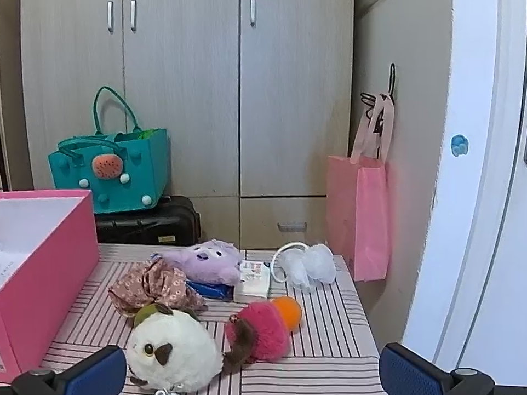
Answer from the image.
<question>longest dimension the purple plush</question>
<answer>10.2 cm</answer>
<question>How far off is the white earmuffs from whoever took this picture?</question>
<answer>52.6 cm</answer>
<question>Would you say the pink pom-pom toy or the purple plush is farther from the camera?</question>
<answer>the purple plush</answer>
